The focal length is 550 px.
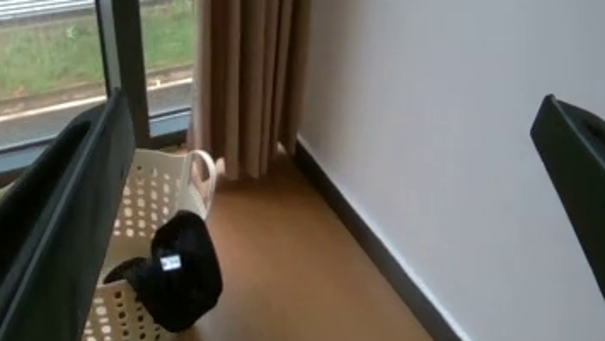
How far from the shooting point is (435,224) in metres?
1.170

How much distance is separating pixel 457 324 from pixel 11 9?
138.9 centimetres

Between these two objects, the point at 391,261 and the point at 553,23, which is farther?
the point at 391,261

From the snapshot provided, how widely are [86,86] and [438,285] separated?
4.018 feet

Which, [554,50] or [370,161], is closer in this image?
[554,50]

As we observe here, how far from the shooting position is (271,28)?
139.2 cm

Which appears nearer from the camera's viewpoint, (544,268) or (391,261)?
(544,268)

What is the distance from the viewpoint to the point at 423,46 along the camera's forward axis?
105.1cm

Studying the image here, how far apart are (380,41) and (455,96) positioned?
0.767ft

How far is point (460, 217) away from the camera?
109.6 centimetres

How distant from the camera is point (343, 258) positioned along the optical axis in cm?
144.1

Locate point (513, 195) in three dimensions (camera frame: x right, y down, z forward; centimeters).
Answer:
(36.8, 4.2, 96.7)

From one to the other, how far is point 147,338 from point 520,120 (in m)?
0.827

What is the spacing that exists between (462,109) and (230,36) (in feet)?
2.298

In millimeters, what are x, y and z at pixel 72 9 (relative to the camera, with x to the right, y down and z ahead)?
(-662, -463, 1541)

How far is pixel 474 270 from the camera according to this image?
1.111 metres

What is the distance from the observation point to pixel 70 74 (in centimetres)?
167.2

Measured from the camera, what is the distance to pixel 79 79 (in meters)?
1.702

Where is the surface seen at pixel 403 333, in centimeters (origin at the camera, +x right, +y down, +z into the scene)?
(23.2, 37.6, 129.5)

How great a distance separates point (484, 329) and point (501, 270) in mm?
169

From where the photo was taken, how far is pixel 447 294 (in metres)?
1.209
